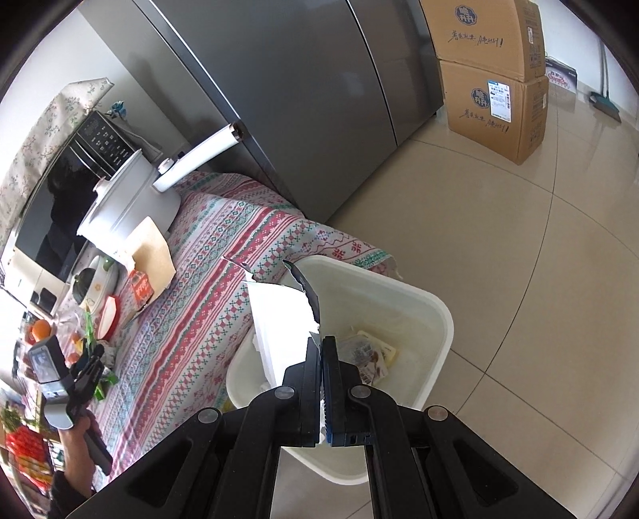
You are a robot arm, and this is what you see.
Tell me how far into the scene the spot at pixel 160,370 sits, measured from the camera. Answer in cm. 27.3 centimeters.
Estimate depth: the spot at pixel 176,349. Answer in cm. 28.0 centimeters.
From the camera's point of view, is the spot at pixel 351,206 more than 40 centimeters away? Return a boolean. True
If I'm looking through this camera, how far away is the spot at pixel 297,444, in cm? 6.5 centimeters.
Find out if the spot at pixel 459,173 is farther than 33 centimeters from the camera
Return a boolean. True
Looking at this photo, what's the depth of the spot at pixel 479,123, in cm? 57.5 centimeters.
What's the camera's distance to the spot at pixel 269,183, in cm? 56.6 centimeters.
